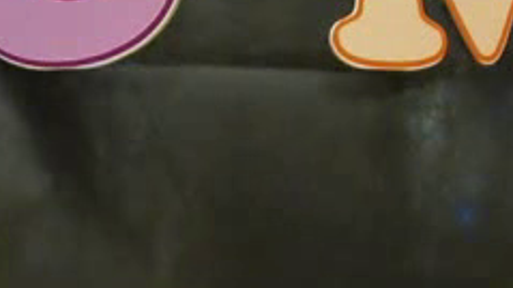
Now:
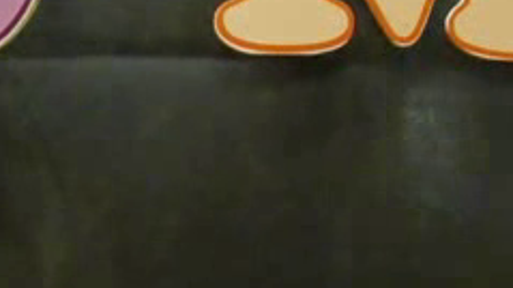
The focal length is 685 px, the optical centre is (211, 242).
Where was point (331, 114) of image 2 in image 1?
[423, 123]
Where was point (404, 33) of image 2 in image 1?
[487, 52]
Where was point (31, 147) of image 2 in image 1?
[148, 149]
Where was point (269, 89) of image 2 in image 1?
[371, 99]
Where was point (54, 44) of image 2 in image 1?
[171, 52]
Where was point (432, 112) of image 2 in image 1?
[505, 123]
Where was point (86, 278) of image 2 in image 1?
[199, 273]
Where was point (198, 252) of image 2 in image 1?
[304, 248]
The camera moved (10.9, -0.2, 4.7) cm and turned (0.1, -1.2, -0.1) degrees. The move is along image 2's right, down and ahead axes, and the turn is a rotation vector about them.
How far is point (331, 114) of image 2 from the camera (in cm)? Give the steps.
In image 1: (423, 123)
Lens distortion: too large to triangulate
Estimated depth ≈ 55.0 cm
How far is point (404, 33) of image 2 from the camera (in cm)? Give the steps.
In image 1: (487, 52)
Lens distortion: too large to triangulate
Estimated depth ≈ 53.3 cm
